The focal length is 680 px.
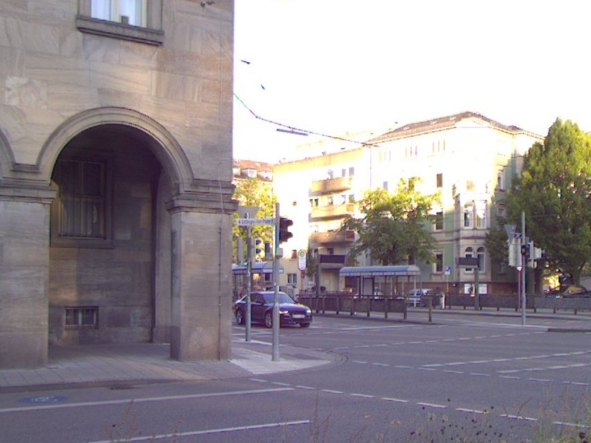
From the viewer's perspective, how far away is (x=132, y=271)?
17.7 m

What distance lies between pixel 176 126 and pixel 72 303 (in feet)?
17.4

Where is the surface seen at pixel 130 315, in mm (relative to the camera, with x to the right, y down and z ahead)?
(-4243, 2346, 17590)

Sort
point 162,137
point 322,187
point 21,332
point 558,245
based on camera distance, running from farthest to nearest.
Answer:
point 322,187 > point 558,245 > point 162,137 > point 21,332

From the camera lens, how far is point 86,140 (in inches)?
684

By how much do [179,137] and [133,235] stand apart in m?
3.88

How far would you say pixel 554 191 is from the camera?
2209 inches

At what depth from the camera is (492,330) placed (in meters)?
22.8

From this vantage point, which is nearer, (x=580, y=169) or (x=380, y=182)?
(x=580, y=169)

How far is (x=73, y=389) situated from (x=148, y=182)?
7.94m

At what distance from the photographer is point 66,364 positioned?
12818 mm

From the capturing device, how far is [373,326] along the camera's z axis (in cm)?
2610

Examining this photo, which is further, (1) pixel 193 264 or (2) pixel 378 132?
(2) pixel 378 132

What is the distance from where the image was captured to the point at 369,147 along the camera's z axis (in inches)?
2846

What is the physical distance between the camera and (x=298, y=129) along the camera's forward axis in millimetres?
32661

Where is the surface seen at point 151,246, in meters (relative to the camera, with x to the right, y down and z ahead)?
(-3.74, 0.65, 17.82)

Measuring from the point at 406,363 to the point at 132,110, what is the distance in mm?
7711

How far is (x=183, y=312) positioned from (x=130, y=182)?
4.60m

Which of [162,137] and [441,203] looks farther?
[441,203]

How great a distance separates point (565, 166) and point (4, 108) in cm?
5090

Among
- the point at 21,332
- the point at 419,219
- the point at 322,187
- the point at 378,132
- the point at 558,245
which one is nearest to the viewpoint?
the point at 21,332

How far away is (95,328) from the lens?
17075mm

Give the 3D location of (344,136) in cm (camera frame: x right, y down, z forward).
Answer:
(558, -916, 7764)
